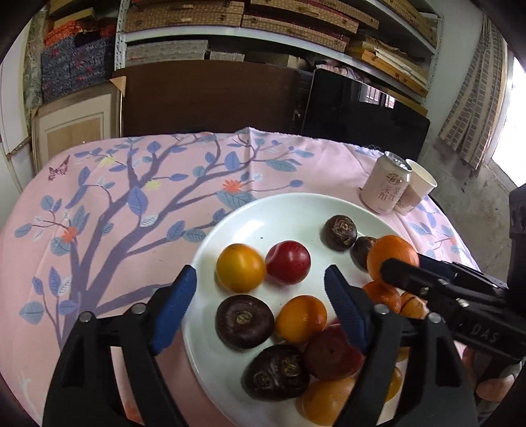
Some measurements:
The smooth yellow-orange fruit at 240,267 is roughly 38 millimetres across.
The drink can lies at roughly 252 millimetres from the camera.
